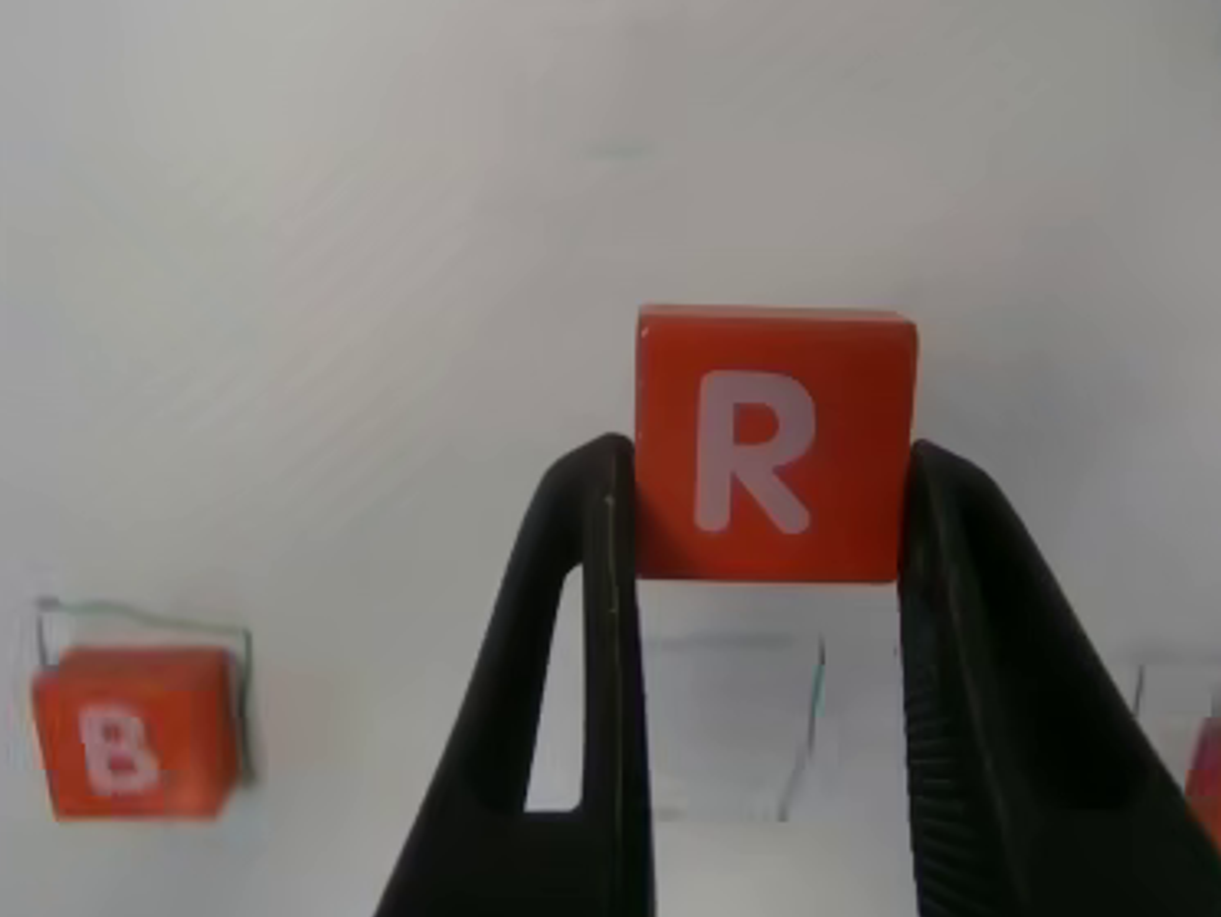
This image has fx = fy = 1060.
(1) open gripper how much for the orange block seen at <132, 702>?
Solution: I'd say 0.034 m.
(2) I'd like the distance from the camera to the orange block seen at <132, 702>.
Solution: About 0.191 m.
